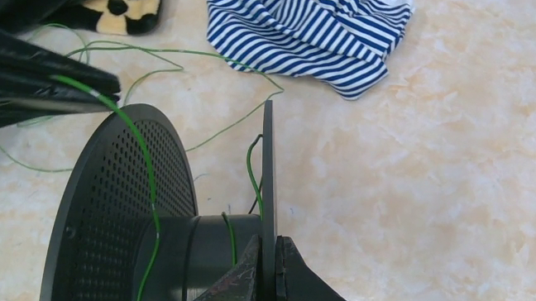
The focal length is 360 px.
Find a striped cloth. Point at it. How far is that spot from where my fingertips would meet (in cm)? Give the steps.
Where the fingertips would meet: at (275, 242), depth ≈ 14.9 cm
Striped cloth: at (324, 35), depth ≈ 37.8 cm
Ahead = object depth - fingertip depth = 37.8 - 14.9 = 22.9 cm
Right of the fingertips ≈ 4.6 cm
Down from the fingertips ≈ -18.8 cm
Total distance = sqrt(ahead^2 + right^2 + down^2) = sqrt(22.9^2 + 4.6^2 + (-18.8)^2) = 30.0 cm
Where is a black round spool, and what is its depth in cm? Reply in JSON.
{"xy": [102, 236], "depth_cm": 13.4}
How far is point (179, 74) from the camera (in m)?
0.426
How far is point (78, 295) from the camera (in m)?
0.116
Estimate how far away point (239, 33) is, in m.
0.395
